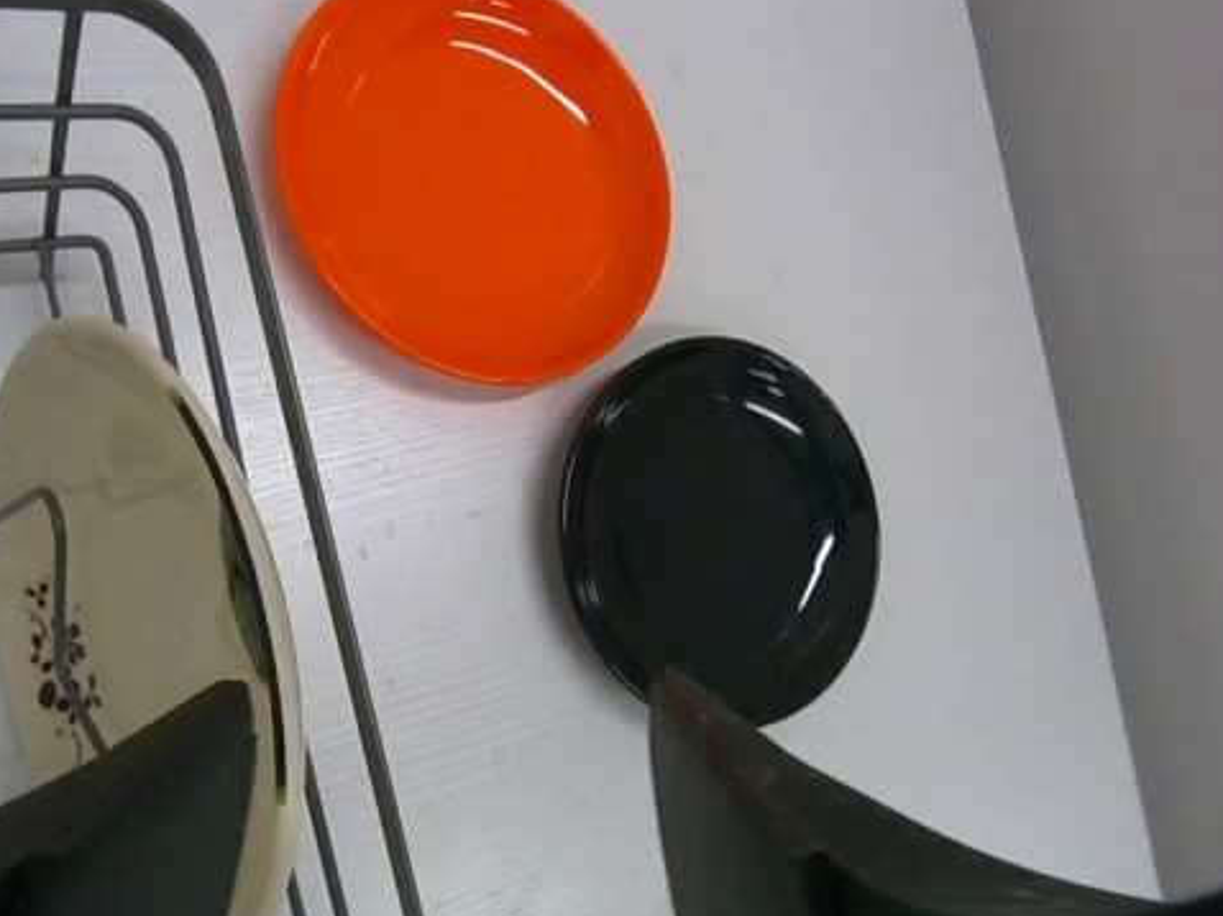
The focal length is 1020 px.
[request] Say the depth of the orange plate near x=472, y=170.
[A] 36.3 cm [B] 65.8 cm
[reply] [A]
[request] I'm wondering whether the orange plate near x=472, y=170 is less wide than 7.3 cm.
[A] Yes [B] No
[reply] [B]
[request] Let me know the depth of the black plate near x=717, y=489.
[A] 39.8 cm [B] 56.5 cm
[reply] [A]
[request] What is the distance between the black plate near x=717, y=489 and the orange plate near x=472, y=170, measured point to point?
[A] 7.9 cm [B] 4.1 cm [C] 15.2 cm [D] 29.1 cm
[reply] [C]
